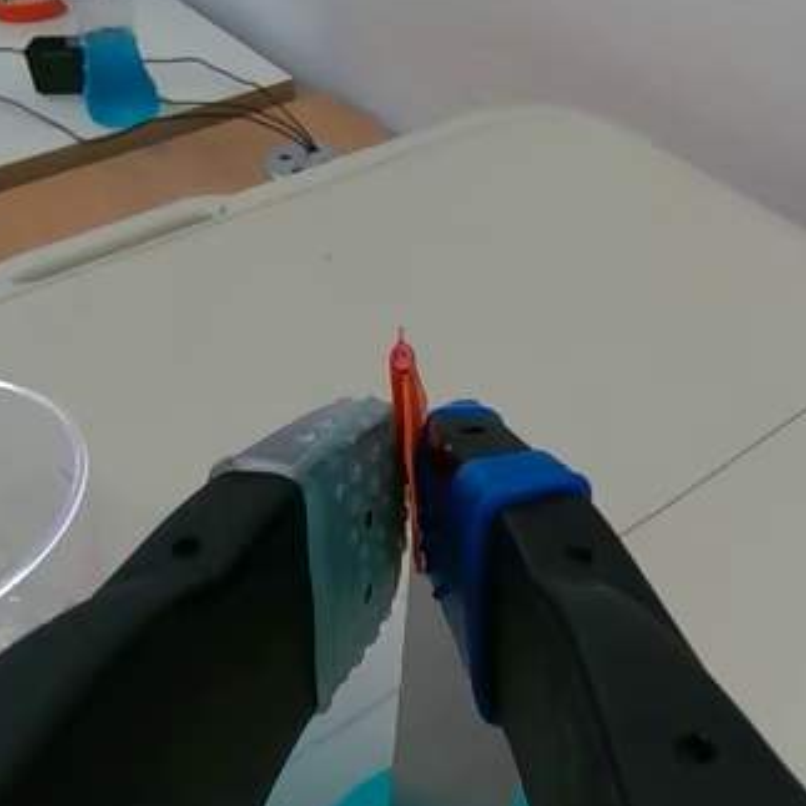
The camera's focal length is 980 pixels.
If someone blew on the blue solution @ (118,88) from the side facing the middle of the photo, which way would it drift in the image, left or right?
Left.

To centre the blue solution in view, should the wrist camera pan right or left?
Left.

